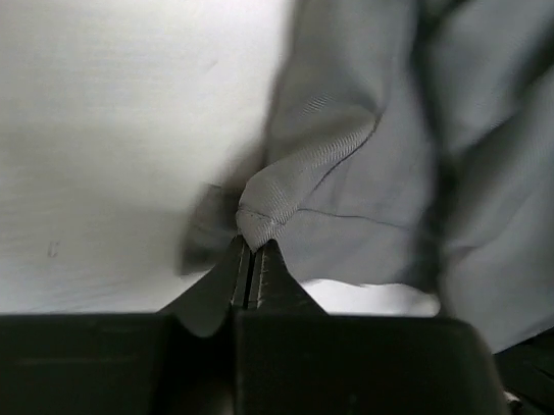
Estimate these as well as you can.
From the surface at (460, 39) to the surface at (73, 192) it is 135 mm.
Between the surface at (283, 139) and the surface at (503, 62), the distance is 81 mm.
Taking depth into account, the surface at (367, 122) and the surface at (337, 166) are 24 mm apart.
